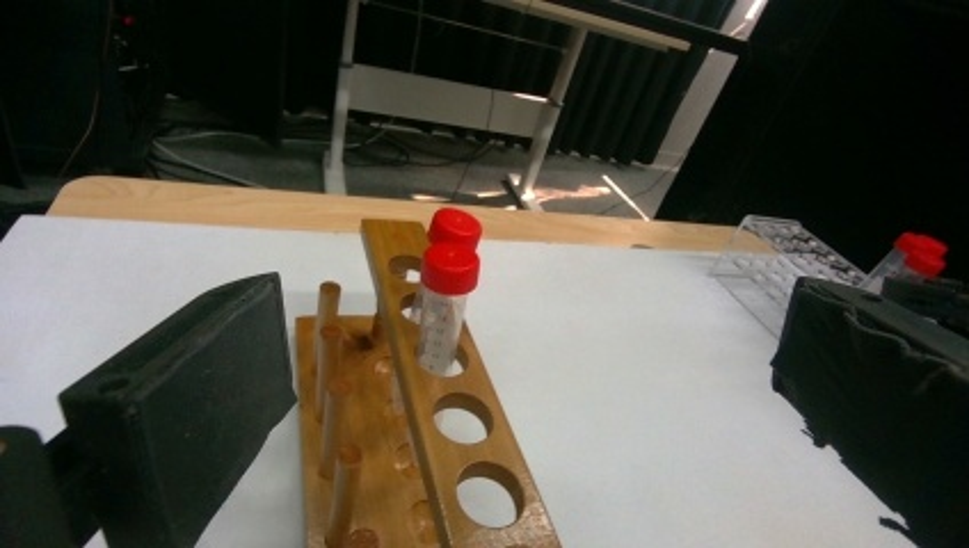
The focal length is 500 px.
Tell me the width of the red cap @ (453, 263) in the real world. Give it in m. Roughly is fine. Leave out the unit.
0.02
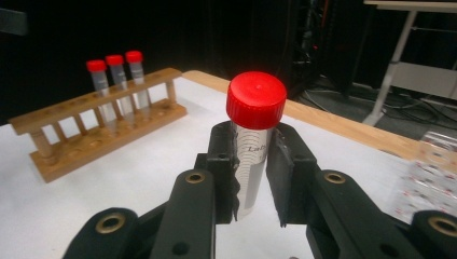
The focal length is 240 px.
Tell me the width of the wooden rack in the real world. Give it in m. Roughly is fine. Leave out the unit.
0.09
